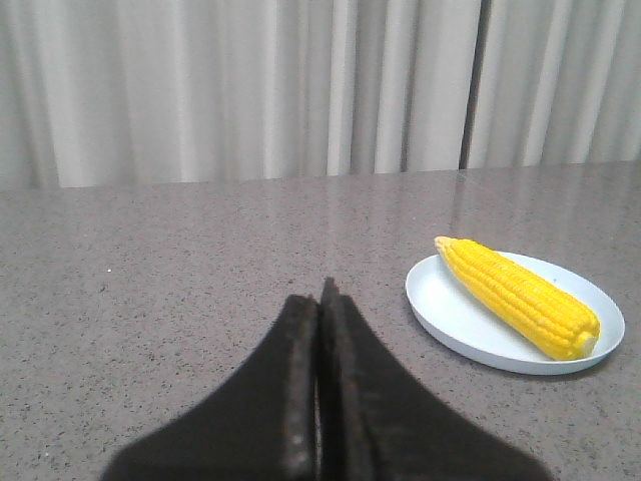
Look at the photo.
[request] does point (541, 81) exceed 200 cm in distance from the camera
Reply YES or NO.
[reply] NO
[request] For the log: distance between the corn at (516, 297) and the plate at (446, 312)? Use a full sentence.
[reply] The real-world distance between the corn at (516, 297) and the plate at (446, 312) is approximately 6.4 cm.
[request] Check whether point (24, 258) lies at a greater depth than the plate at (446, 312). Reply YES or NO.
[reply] YES
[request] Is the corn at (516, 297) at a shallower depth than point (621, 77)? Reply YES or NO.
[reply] YES
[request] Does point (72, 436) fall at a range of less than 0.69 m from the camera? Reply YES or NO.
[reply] YES
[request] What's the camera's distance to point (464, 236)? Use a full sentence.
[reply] The estimated depth of point (464, 236) from the camera is 61.0 cm.
